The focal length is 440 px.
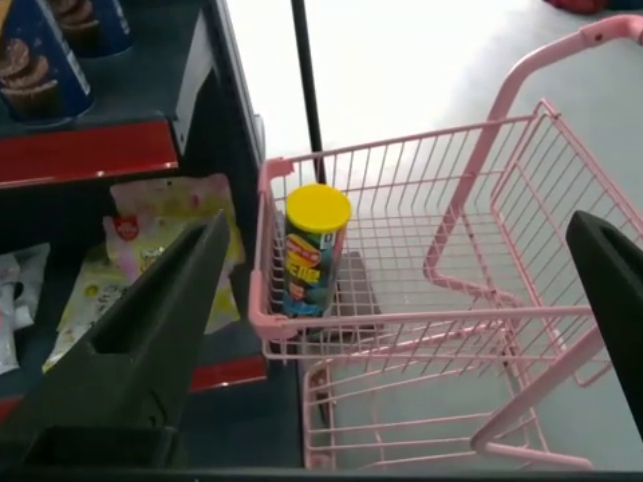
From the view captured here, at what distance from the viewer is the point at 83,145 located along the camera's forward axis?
1.261 feet

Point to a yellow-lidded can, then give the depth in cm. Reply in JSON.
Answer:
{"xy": [314, 255], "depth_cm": 46.2}

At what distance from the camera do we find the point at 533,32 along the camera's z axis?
8.508 feet

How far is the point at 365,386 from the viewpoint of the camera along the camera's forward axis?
3.779ft

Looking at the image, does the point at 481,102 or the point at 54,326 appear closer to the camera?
the point at 54,326

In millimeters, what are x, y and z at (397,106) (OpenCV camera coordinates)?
(388, -683, 2187)

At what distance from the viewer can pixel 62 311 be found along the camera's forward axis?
2.602 ft

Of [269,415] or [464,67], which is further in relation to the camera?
[464,67]

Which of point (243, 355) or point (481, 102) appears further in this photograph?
point (481, 102)

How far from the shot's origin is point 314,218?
17.36 inches

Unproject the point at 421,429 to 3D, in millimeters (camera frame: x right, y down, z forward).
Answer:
(249, 469, 1061)

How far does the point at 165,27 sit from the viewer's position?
52.9 centimetres

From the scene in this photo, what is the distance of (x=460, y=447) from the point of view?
100.5 centimetres

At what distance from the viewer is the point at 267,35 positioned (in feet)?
8.422

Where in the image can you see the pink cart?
(547, 110)

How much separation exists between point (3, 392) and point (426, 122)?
1897mm

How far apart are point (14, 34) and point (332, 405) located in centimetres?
101.1

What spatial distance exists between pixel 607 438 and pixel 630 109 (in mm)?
1731

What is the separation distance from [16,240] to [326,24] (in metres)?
2.394
